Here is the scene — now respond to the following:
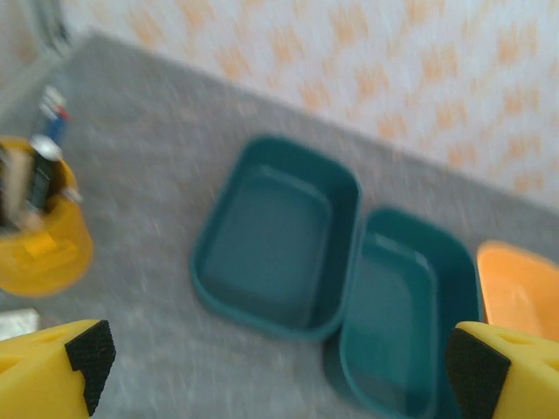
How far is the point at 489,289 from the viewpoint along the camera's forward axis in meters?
0.50

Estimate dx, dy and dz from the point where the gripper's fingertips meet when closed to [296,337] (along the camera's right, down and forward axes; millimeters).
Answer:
(18, 82, 222)

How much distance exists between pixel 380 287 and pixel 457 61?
33.8cm

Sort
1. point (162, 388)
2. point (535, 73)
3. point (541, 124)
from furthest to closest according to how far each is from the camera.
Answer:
point (541, 124)
point (535, 73)
point (162, 388)

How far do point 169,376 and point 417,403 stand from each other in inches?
10.75

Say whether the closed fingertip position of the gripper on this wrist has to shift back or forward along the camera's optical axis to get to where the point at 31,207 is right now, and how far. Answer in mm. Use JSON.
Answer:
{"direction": "forward", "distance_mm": 181}

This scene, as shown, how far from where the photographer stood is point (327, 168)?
0.47 m

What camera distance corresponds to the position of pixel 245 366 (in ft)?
1.15

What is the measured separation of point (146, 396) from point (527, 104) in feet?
2.08

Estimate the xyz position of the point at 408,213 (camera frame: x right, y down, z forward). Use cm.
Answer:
(17.2, 0.4, 44.3)

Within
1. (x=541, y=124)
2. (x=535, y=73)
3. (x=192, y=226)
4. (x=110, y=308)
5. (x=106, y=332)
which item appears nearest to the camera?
(x=106, y=332)

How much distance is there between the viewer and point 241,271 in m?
0.40

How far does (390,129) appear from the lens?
0.59 meters

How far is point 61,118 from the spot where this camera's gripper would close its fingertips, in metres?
0.28

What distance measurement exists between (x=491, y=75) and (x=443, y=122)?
95mm

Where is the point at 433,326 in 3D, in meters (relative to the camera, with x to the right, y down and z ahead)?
(0.205, 0.149, 0.441)

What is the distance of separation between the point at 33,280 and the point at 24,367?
28.8cm

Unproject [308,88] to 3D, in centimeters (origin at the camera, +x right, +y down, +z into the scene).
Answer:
(5.5, -20.0, 56.2)

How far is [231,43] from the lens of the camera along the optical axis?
1.719ft

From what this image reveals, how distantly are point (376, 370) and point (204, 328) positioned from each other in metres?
0.20

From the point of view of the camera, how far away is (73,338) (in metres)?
0.08

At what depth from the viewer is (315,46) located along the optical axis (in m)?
0.51

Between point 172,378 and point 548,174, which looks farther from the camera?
point 548,174

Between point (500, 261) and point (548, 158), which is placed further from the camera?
point (548, 158)

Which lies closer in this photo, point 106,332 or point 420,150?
point 106,332

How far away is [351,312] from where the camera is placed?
0.42 meters

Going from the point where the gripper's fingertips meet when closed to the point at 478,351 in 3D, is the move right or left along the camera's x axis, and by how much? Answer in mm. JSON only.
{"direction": "right", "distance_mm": 46}
